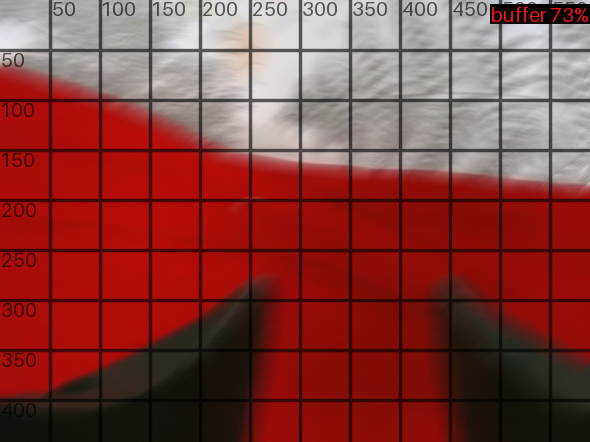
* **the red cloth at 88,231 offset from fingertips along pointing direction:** 2.6in
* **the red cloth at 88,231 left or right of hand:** left
